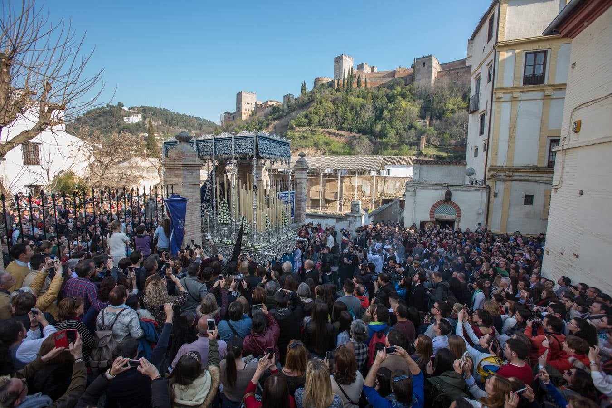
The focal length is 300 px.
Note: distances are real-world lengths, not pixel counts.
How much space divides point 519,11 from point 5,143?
17959 millimetres

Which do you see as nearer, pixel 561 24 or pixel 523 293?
pixel 523 293

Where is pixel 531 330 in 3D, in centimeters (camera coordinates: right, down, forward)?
(247, 139, 327)

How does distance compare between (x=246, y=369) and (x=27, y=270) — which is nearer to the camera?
(x=246, y=369)

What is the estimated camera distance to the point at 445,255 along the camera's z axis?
8.61m

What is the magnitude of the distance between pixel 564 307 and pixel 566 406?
7.66 feet

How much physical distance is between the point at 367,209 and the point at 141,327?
24428 millimetres

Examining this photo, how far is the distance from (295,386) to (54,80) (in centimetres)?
523

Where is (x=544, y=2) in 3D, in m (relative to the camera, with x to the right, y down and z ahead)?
(10.28, -8.70, 12.88)

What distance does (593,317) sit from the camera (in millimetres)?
3736

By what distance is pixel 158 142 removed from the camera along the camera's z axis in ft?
103

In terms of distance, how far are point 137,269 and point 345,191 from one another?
25.9 metres

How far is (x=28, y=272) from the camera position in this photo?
3.66 metres

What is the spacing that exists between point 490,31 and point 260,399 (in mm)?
18462

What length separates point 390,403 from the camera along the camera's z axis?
223cm

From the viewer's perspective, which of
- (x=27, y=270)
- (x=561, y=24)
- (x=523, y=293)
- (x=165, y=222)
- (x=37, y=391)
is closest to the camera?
(x=37, y=391)

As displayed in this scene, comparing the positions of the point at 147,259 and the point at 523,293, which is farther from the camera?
the point at 523,293

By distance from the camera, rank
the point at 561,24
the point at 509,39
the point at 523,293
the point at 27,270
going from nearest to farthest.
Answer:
the point at 27,270 < the point at 523,293 < the point at 561,24 < the point at 509,39

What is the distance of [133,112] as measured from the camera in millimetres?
56688

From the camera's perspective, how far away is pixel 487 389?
216cm

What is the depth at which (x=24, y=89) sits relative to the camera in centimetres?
415

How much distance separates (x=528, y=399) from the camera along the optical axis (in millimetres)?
2178

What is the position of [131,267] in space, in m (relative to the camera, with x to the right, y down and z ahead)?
(-2.42, 0.88, 4.15)
